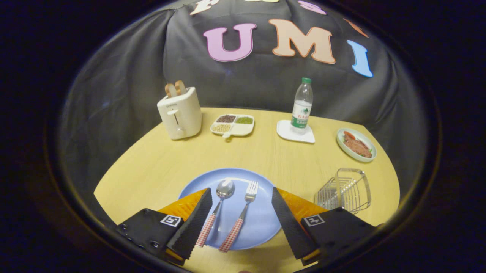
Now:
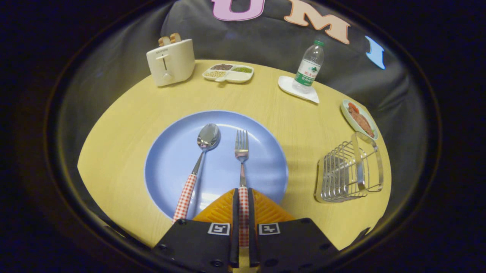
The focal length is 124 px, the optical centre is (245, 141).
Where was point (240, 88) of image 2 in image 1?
[245, 141]
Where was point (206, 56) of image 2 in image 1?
[210, 103]
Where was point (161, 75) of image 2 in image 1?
[174, 130]
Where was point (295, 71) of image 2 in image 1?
[290, 113]
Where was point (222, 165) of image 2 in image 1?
[236, 209]
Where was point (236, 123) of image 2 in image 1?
[244, 176]
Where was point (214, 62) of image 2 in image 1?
[218, 111]
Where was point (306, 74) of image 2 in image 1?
[299, 117]
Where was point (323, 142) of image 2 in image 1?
[320, 178]
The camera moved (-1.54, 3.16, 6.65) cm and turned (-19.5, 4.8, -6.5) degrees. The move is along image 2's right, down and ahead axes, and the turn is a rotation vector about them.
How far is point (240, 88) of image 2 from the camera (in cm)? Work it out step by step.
In image 1: (245, 141)
Lens distortion: too large to triangulate
Depth by eye ≈ 32.3 cm
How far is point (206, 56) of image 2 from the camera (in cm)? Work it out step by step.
In image 1: (210, 103)
Lens distortion: too large to triangulate
Depth by eye ≈ 49.7 cm
